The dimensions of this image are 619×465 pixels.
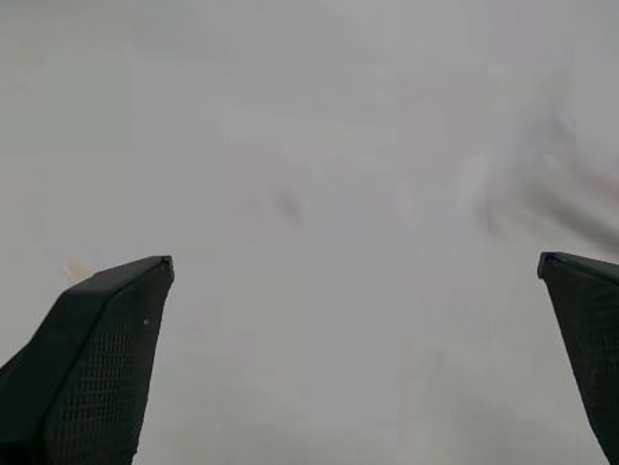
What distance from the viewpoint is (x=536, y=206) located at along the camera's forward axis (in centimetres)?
23.8

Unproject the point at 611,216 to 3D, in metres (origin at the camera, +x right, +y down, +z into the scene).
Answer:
(0.133, -0.007, 0.241)

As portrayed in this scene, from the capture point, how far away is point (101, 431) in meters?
0.07

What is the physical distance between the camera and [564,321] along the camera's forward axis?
95 mm

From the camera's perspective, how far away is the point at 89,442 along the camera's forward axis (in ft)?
0.22

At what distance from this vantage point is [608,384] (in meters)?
0.08

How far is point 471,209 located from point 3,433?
203mm

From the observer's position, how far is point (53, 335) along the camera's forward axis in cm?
6.8

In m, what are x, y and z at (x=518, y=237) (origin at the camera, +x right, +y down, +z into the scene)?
(0.086, 0.002, 0.225)

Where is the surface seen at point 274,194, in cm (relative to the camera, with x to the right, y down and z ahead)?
(-1.4, -1.5, 22.0)

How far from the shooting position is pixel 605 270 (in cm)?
8.8

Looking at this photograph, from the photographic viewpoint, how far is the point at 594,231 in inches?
9.21

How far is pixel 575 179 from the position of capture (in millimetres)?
251
